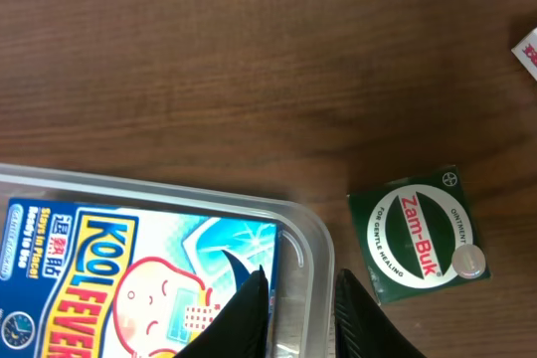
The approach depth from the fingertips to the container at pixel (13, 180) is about 13.8 centimetres.
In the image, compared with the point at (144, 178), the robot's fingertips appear lower.
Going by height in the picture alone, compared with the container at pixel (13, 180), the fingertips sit lower.
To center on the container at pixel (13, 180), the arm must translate left.
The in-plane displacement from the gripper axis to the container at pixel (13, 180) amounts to 21.2 centimetres left and 2.8 centimetres down.
